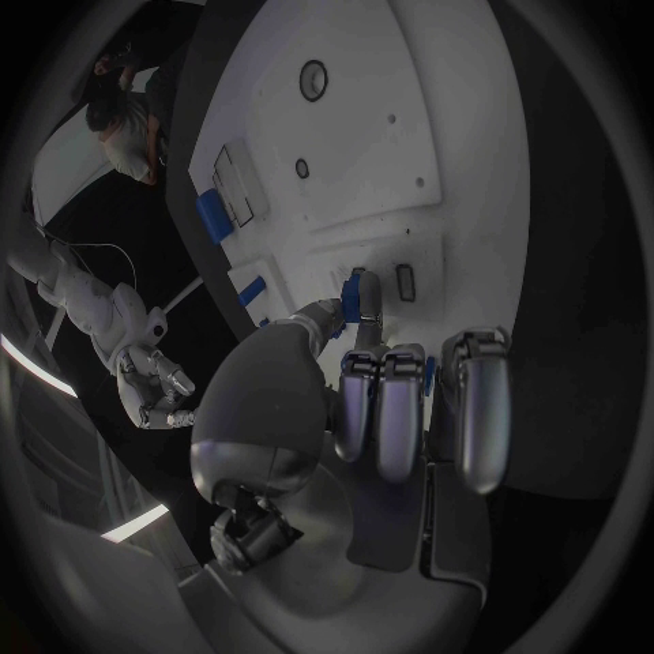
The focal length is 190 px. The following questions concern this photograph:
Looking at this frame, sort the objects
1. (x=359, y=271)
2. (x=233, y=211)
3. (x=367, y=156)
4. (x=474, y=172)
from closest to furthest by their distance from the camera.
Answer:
(x=474, y=172)
(x=367, y=156)
(x=359, y=271)
(x=233, y=211)

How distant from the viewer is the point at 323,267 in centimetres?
15.8

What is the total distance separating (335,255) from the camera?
143 mm

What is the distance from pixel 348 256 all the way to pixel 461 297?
0.084 metres

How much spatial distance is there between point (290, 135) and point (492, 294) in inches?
6.25

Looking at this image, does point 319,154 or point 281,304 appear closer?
point 319,154

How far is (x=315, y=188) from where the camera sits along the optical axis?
11.9 centimetres

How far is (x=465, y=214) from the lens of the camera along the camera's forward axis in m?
0.078

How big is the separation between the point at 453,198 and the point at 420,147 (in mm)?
28

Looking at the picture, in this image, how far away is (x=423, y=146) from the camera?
68mm

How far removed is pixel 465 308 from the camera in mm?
105

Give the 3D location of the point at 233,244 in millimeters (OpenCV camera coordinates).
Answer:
(-150, -104, 255)

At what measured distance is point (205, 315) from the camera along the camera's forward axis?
1.013 meters

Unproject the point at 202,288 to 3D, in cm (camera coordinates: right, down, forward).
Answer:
(-79.3, -19.9, 98.4)

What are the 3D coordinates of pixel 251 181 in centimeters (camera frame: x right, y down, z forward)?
(-7.7, -11.4, 15.0)

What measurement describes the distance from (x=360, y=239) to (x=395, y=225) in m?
0.030

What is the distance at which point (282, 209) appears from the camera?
0.158 meters

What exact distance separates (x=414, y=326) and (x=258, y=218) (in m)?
0.184

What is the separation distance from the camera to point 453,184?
7.4 centimetres

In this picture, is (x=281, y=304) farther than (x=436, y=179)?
Yes

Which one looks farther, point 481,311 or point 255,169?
point 255,169

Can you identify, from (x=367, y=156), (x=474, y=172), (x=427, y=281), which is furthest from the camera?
(x=427, y=281)

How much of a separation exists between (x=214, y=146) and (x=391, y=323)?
0.260m
